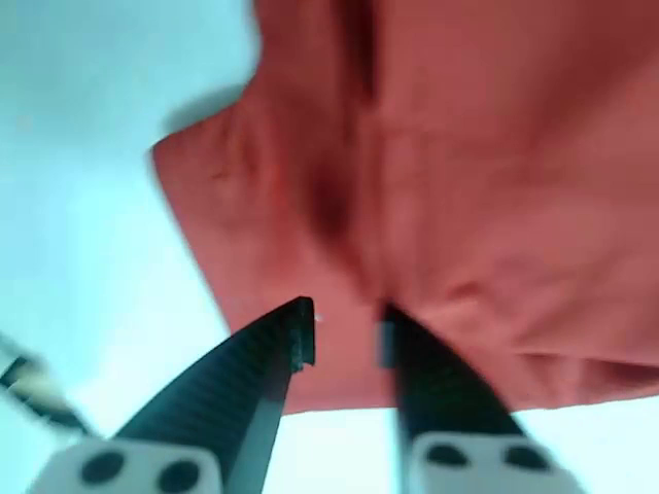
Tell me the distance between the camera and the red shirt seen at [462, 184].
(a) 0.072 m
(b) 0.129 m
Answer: (b) 0.129 m
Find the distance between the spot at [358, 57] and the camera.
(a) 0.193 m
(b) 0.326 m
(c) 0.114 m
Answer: (c) 0.114 m
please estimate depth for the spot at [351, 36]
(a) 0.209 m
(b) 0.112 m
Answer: (b) 0.112 m
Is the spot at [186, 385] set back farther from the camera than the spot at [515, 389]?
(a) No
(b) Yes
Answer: (a) No
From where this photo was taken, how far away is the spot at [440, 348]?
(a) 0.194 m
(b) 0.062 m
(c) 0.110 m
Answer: (c) 0.110 m
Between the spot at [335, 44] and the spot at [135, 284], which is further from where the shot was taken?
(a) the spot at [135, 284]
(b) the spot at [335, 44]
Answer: (a) the spot at [135, 284]
